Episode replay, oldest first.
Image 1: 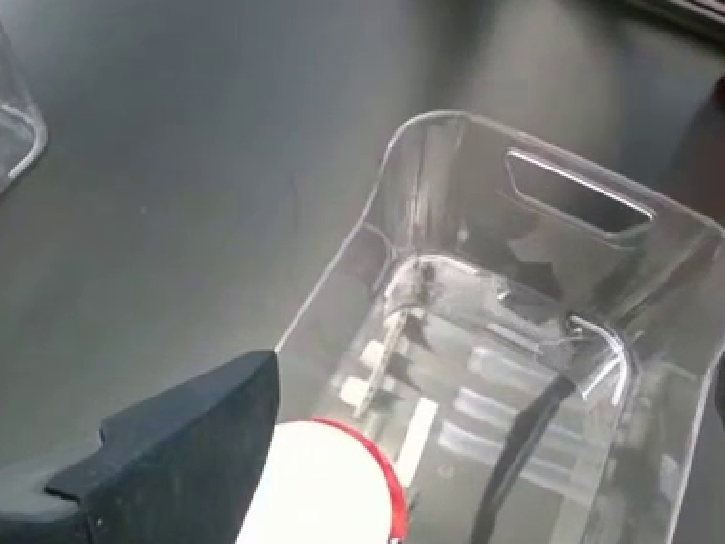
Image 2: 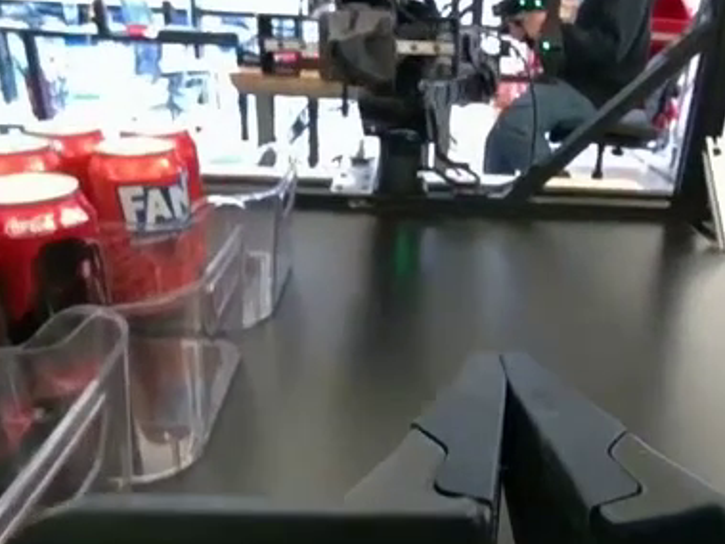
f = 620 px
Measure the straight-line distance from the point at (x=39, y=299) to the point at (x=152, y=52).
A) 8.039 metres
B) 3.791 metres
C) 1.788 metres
B
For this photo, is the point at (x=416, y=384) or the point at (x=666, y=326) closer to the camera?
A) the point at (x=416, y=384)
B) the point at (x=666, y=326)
A
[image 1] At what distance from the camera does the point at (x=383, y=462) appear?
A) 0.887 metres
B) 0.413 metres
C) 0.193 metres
C
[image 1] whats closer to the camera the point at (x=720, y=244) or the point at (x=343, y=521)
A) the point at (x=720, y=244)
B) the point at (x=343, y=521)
B
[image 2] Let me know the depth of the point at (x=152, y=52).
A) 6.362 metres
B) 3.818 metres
B
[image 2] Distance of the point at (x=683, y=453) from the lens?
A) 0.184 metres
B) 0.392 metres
B
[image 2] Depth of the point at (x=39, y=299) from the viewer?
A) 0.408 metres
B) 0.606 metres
A
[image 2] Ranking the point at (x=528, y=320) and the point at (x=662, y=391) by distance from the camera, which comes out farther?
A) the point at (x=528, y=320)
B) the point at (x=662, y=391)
A
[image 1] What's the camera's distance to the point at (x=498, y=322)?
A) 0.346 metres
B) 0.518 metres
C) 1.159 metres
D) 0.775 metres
A
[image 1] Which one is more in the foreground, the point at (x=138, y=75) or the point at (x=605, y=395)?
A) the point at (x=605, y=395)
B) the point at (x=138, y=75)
A
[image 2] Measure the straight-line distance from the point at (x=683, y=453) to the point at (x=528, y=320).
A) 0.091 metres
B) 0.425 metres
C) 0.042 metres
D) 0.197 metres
D
